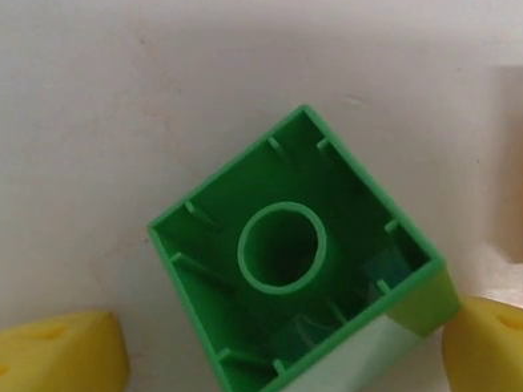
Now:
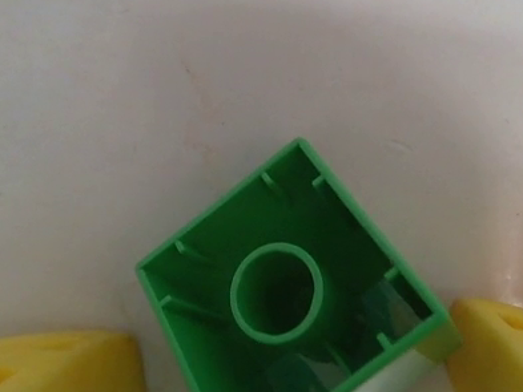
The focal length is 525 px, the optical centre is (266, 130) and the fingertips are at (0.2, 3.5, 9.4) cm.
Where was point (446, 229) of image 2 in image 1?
[409, 180]
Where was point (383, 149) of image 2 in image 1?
[342, 105]
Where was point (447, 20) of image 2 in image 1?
out of view
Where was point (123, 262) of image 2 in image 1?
[103, 239]
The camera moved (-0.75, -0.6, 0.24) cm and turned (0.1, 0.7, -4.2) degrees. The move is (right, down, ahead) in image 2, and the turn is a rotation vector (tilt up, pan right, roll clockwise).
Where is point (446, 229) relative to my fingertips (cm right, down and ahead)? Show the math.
Same point in image 1: (409, 180)
Lens distortion: small
Without the rotation = (409, 180) rotated by (-0.1, -0.7, 4.2) degrees = (398, 191)
Parallax in x = 398 - 446 = -48 px
Pixels from centre = 398 - 266 = 132 px
Depth = (focal length · move right - pixels from centre · move ahead) / parallax = (525 · (-0.75) - 132 · 0.24) / (-48) = (-393.75 - 31.68) / (-48) = -425.43 / (-48) = 8.9 cm
Right of the camera = (x - centre x) · depth / focal length = (446 - 266) · 8.9 / 525 = 3.1 cm
Down from the camera = (y - centre y) · depth / focal length = (229 - 130) · 8.9 / 525 = 1.7 cm
From the fingertips = (right, down, depth) - fingertips = (3.1, 1.7, 8.9) - (0.2, 3.5, 9.4) = (2.9, -1.8, -0.5) cm
If I closed now, would that point be between the fingertips? maybe
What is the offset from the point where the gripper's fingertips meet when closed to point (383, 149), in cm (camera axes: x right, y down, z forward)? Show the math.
Same point in image 1: (342, 105)
Lens distortion: small
Without the rotation = (342, 105) rotated by (-0.1, -0.7, 4.2) degrees = (337, 111)
Parallax in x = 337 - 383 = -46 px
Pixels from centre = 337 - 266 = 71 px
Depth = (focal length · move right - pixels from centre · move ahead) / parallax = (525 · (-0.75) - 71 · 0.24) / (-46) = (-393.75 - 17.04) / (-46) = -410.79 / (-46) = 8.9 cm
Right of the camera = (x - centre x) · depth / focal length = (383 - 266) · 8.9 / 525 = 2.0 cm
Down from the camera = (y - centre y) · depth / focal length = (149 - 130) · 8.9 / 525 = 0.3 cm
From the fingertips = (right, down, depth) - fingertips = (2.0, 0.3, 8.9) - (0.2, 3.5, 9.4) = (1.8, -3.2, -0.5) cm
If I closed now, would that point be between the fingertips? no
